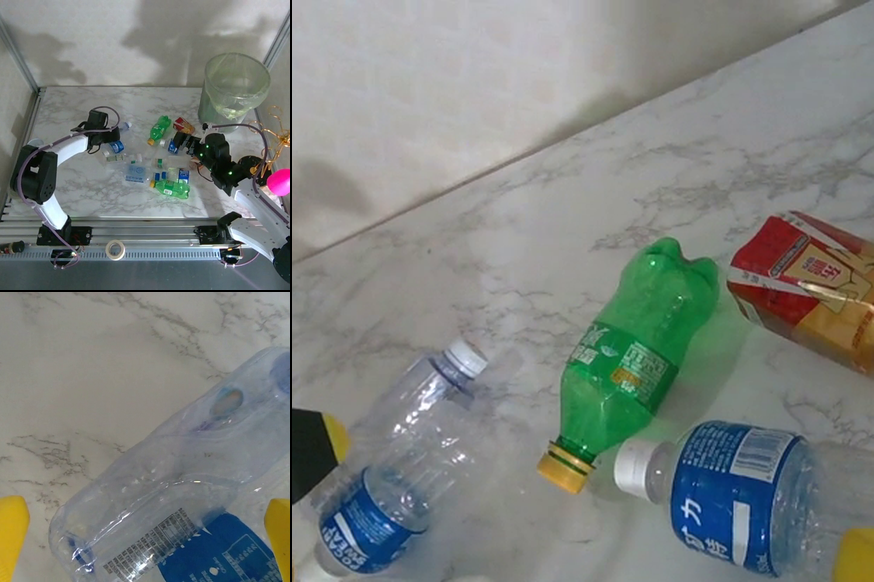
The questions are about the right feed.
1. For the blue-labelled bottle at (756, 498), what's the left/right correction for the gripper, in centimetres?
7.9cm to the right.
2. How much do the fingers need to go left or right to get in line with the green bottle at (637, 358), in centimetres?
4.1cm to the right.
3. What advance is still needed to bring the fingertips level with the red-labelled bottle at (841, 296), in centimetres?
17.4cm.
4. Please report the distance between the lens and the blue-labelled bottle at (756, 498). Measure in centimetres.
22.6cm.
5. From the fingertips, how far forward (along the gripper axis) is the green bottle at (637, 358), in centimetres?
21.0cm.
